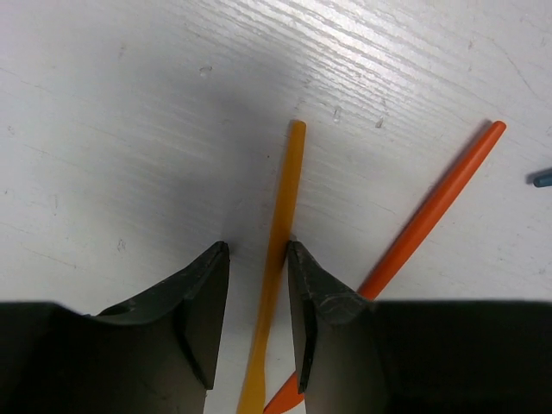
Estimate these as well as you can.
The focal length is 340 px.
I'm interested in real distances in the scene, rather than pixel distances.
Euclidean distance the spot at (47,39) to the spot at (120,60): 25 millimetres
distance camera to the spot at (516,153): 133 millimetres
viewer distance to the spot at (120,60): 118 millimetres
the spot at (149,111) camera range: 125 millimetres
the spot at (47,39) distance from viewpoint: 116 millimetres
